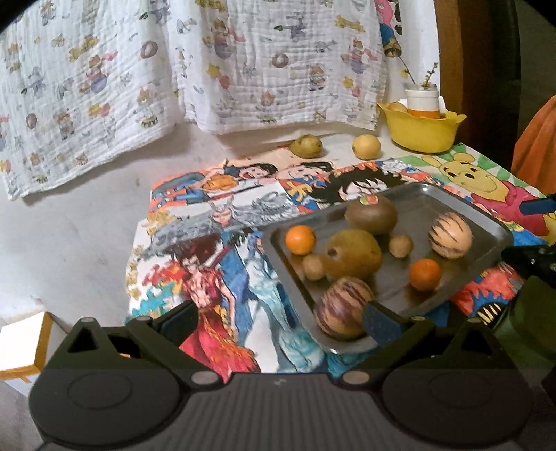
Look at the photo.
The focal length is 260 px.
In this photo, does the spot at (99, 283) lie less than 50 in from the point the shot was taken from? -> Yes.
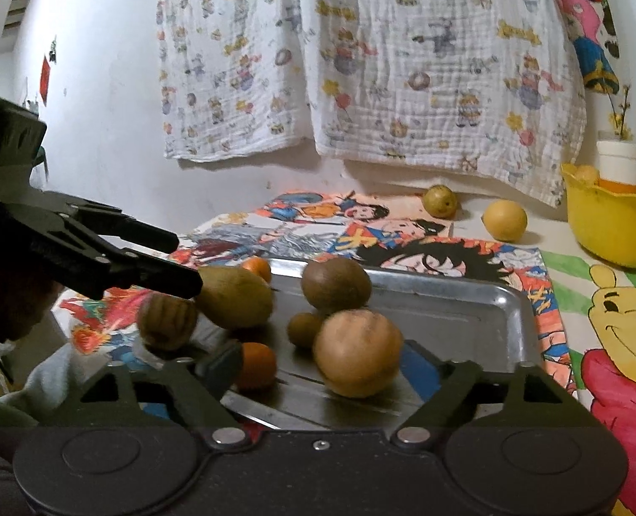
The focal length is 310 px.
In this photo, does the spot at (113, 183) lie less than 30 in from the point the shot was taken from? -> No.
